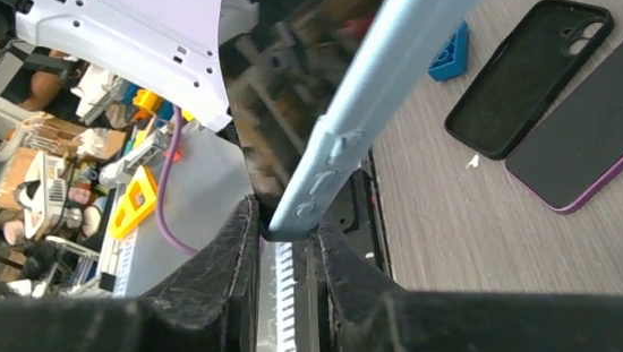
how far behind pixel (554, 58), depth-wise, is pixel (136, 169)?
Around 49.2 cm.
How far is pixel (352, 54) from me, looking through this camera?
Around 6.8 cm.
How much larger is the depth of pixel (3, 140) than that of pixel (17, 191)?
Around 102.4 cm.
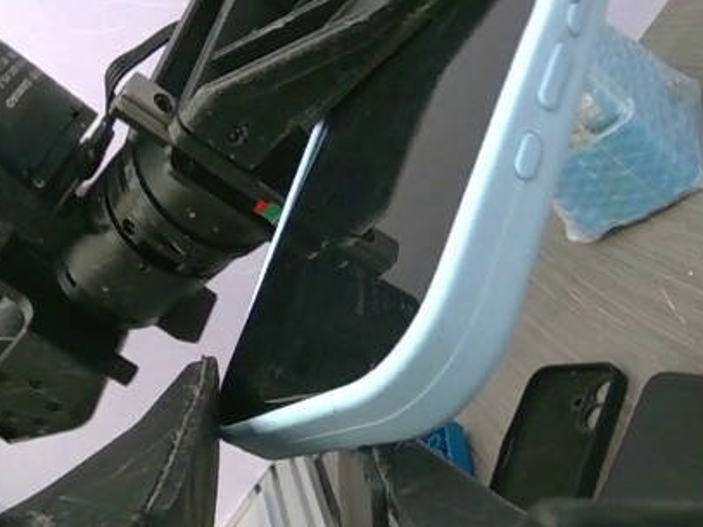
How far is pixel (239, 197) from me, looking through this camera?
Around 20.5 cm.
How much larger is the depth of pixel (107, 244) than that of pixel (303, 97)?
Around 8.8 cm.
